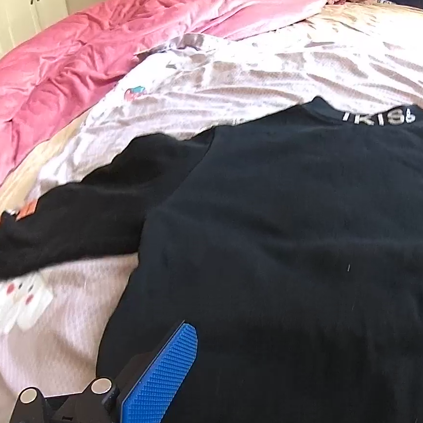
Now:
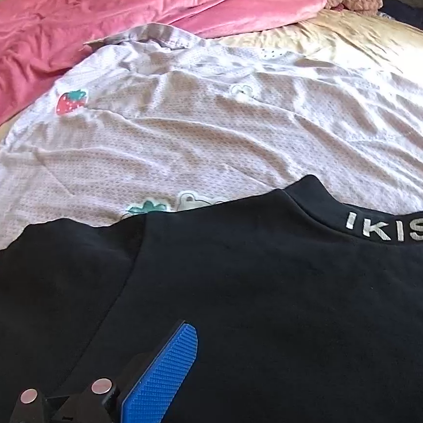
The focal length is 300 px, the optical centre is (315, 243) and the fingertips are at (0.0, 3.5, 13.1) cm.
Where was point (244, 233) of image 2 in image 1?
[278, 126]
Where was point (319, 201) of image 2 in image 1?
[324, 108]
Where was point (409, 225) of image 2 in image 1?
[387, 115]
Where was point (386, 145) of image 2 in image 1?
[375, 83]
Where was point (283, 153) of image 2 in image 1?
[301, 94]
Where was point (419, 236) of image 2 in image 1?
[395, 121]
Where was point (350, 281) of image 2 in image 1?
[348, 143]
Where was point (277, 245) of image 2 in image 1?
[299, 130]
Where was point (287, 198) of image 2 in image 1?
[304, 107]
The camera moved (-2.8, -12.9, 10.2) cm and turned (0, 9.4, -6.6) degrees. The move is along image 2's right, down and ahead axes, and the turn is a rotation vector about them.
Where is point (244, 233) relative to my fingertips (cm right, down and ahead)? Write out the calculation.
Same point in image 1: (278, 126)
Lens distortion: too large to triangulate
Depth by eye ≈ 20.0 cm
Right of the camera ≈ -4.9 cm
Down from the camera ≈ -0.6 cm
From the fingertips = (right, down, depth) - fingertips = (-4.9, -0.6, 20.0) - (0.0, 3.5, 13.1) = (-4.9, -4.1, 6.9) cm
Between the fingers? no
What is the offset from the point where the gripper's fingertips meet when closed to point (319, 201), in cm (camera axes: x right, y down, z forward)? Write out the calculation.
Same point in image 1: (324, 108)
Lens distortion: too large to triangulate
Depth by eye ≈ 22.6 cm
Right of the camera = (x - centre x) · depth / focal length = (319 - 315) · 22.6 / 300 = 0.3 cm
Down from the camera = (y - centre y) · depth / focal length = (201 - 243) · 22.6 / 300 = -3.2 cm
From the fingertips = (right, down, depth) - fingertips = (0.3, -3.2, 22.6) - (0.0, 3.5, 13.1) = (0.3, -6.7, 9.5) cm
Between the fingers? no
